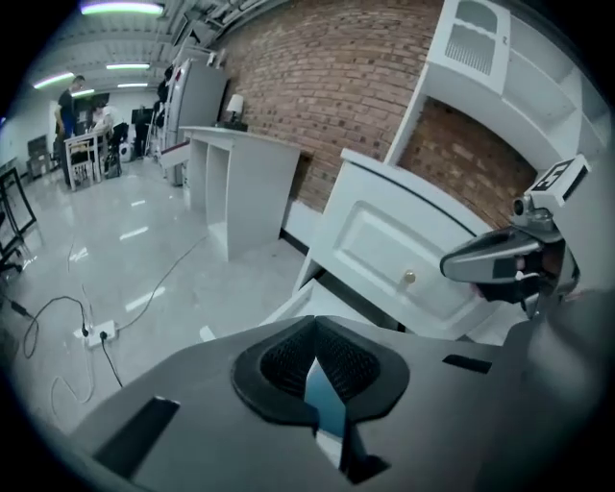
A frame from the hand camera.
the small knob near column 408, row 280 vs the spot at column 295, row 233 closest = small knob near column 408, row 280
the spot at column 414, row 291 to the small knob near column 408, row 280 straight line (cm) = 3
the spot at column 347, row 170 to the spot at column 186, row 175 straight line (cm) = 154
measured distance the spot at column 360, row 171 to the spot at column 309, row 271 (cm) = 30
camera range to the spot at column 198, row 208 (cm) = 119
